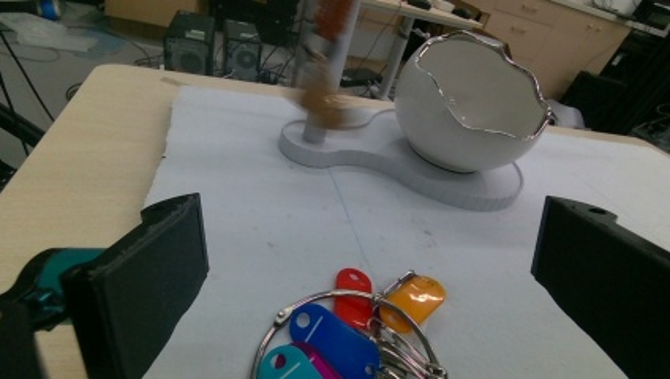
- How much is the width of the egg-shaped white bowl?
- 5.0 inches
